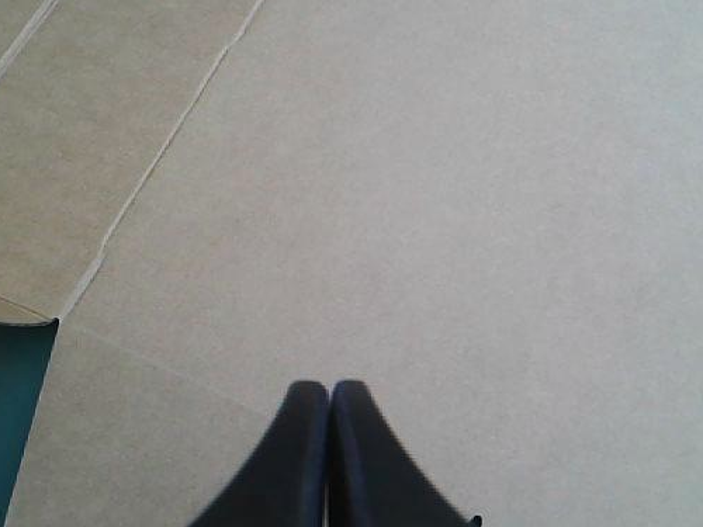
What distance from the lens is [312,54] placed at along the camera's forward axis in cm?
33.5

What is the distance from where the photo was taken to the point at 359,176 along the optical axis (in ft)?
1.023

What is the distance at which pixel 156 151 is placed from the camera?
315 millimetres

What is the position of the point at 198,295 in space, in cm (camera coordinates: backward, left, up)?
(-29.0, 6.4, -1.4)

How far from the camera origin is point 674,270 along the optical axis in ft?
0.981

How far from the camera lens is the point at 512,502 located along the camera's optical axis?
264 mm

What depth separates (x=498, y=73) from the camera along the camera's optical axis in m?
0.333

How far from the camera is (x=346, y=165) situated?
12.36 inches

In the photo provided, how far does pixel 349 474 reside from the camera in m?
0.089

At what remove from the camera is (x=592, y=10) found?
1.138 feet

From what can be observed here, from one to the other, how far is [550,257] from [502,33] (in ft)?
0.388

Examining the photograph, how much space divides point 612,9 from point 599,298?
15.2cm

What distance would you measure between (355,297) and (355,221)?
1.38 inches

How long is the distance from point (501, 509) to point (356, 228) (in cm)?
12.5

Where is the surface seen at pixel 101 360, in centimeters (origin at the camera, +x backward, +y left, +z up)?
(-28.0, 10.1, -3.9)

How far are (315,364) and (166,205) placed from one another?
0.098m

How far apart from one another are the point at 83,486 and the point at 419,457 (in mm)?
128

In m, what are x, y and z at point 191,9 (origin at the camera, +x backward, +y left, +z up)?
(-0.343, 0.080, 0.127)
